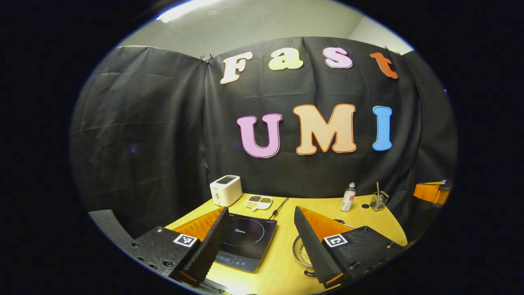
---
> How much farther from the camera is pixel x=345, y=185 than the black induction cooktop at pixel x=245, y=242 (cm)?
28.0
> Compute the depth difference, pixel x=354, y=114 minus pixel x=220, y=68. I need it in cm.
-30.8
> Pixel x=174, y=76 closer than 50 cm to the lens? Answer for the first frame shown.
No
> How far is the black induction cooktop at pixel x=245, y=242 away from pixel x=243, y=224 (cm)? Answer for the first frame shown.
11.6
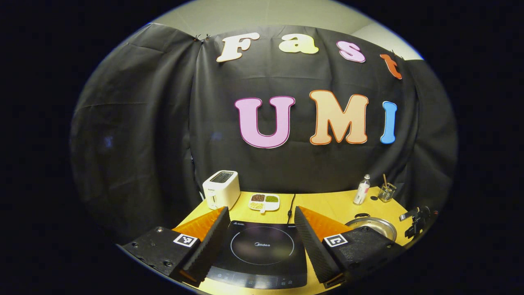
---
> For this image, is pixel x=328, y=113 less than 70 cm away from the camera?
Yes
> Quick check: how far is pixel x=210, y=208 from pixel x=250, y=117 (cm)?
55.1
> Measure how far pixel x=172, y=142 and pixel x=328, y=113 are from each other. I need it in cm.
82.5
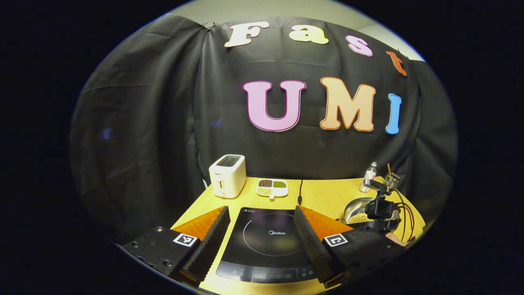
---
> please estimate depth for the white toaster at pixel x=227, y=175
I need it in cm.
50.3
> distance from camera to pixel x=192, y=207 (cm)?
44.0
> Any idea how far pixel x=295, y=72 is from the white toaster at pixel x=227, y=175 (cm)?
61.3
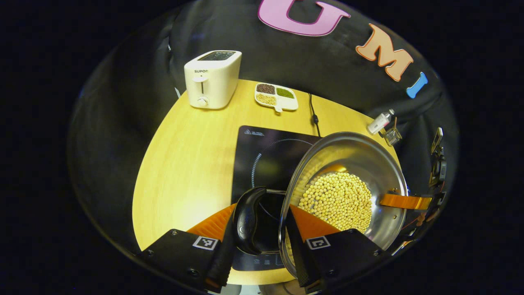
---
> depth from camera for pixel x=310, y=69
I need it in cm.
39.5
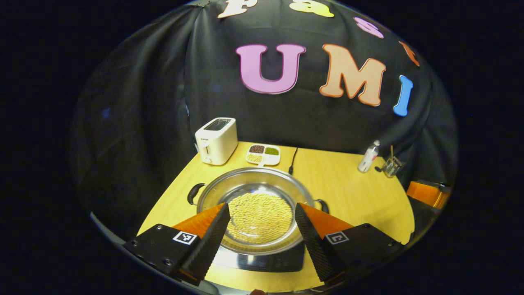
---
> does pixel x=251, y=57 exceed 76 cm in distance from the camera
No
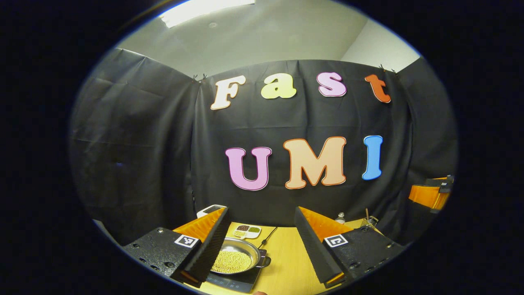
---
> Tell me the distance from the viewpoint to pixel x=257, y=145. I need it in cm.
72.7
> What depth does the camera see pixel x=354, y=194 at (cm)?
56.7
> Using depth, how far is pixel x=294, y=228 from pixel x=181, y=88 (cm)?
137.8
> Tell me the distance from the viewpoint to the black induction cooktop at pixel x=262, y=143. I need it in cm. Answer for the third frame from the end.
25.7
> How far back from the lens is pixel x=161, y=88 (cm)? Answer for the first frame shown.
60.2
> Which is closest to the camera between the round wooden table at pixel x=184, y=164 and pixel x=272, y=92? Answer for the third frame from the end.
round wooden table at pixel x=184, y=164
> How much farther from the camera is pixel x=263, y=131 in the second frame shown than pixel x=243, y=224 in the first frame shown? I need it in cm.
17.8
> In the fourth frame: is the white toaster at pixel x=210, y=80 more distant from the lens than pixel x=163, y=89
No
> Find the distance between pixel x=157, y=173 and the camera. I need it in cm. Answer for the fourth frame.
21.9
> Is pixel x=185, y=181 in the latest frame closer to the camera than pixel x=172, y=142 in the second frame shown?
No
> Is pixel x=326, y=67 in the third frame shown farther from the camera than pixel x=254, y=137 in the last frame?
No
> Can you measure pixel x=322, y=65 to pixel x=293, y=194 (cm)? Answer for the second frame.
81.1
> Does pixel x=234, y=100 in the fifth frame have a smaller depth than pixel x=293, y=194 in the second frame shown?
Yes
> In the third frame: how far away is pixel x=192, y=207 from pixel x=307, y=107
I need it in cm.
71.7
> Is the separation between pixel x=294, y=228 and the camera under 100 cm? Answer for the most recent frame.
Yes
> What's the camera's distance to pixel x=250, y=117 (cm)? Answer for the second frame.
64.7
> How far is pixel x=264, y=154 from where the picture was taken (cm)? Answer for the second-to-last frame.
59.7
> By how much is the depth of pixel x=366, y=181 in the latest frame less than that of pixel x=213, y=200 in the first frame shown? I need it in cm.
15.3
